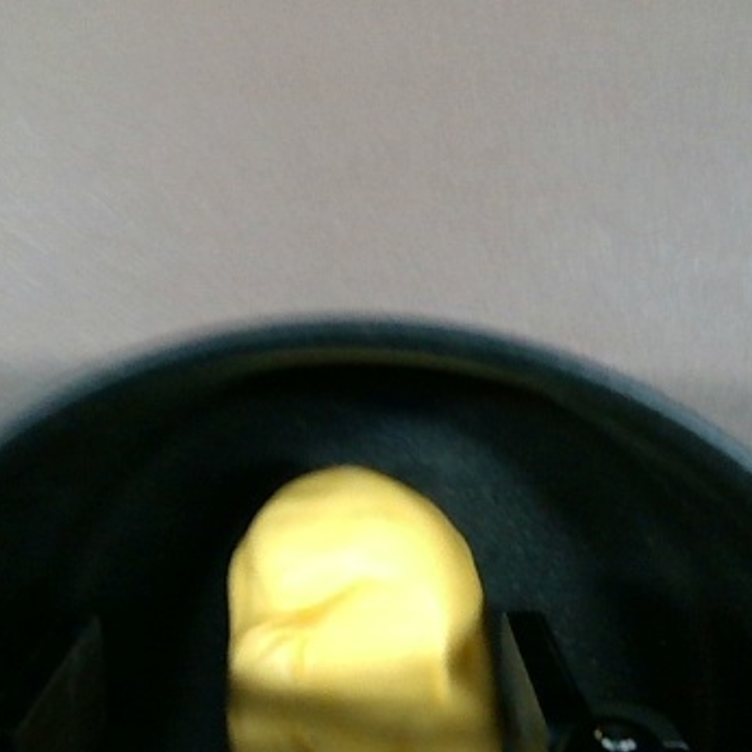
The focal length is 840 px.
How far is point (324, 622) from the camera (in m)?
0.148
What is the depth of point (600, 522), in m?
0.187
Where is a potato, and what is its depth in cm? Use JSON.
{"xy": [357, 650], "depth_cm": 14.6}
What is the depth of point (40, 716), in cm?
12.3
